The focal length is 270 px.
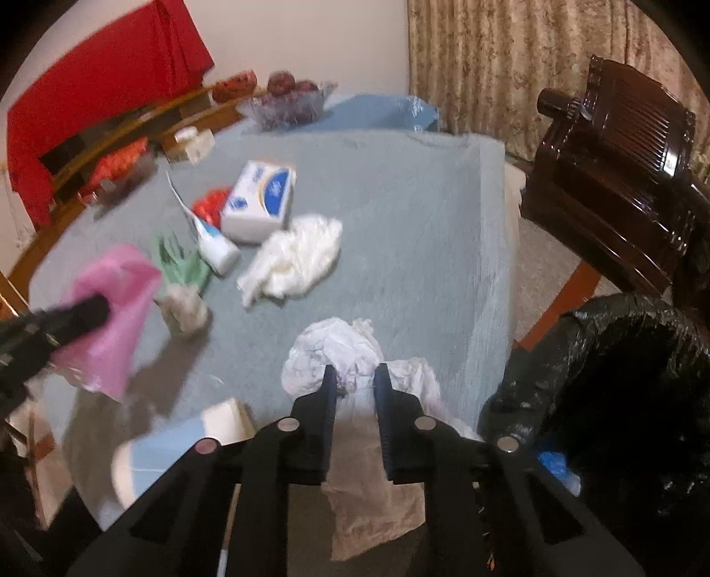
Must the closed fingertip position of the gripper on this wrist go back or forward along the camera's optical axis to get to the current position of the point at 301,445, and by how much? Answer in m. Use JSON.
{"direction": "back", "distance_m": 0.057}

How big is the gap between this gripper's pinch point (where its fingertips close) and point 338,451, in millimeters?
38

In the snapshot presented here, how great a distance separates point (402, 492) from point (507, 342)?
104 millimetres

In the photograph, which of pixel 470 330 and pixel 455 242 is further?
pixel 455 242

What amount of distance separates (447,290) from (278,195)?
0.177 metres

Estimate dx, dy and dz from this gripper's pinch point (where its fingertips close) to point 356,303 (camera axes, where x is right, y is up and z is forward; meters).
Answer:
(0.000, 0.036, 0.057)

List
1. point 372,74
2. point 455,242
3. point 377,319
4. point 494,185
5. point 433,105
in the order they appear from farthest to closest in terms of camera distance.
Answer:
point 433,105 → point 372,74 → point 494,185 → point 455,242 → point 377,319

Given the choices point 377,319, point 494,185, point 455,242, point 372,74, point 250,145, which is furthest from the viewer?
point 372,74

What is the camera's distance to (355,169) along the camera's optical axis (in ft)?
1.021

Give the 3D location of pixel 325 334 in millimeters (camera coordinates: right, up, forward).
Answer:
(-15, -16, 136)

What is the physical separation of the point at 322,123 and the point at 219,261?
51.2 cm

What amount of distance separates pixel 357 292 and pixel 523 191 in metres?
0.341

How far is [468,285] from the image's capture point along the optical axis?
16.4 centimetres

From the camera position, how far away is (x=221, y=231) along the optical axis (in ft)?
0.729

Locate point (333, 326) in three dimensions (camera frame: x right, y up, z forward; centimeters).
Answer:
(-1.1, -1.2, 13.8)

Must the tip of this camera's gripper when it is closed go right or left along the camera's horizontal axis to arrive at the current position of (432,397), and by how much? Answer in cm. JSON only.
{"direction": "right", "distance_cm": 3.5}

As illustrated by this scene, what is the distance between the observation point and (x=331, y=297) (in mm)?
192

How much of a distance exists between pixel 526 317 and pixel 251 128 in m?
1.012

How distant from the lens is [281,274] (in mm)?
181

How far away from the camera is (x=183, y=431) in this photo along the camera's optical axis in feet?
0.338

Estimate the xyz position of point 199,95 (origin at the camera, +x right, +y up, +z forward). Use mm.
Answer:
(-747, 993, 857)

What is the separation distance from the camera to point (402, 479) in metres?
0.065

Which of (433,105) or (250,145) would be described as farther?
(433,105)

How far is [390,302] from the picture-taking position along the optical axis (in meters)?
0.183

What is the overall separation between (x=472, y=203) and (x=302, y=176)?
21.5 centimetres

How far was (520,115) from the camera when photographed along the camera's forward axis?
1.314 m

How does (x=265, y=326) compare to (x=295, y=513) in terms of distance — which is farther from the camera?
(x=265, y=326)
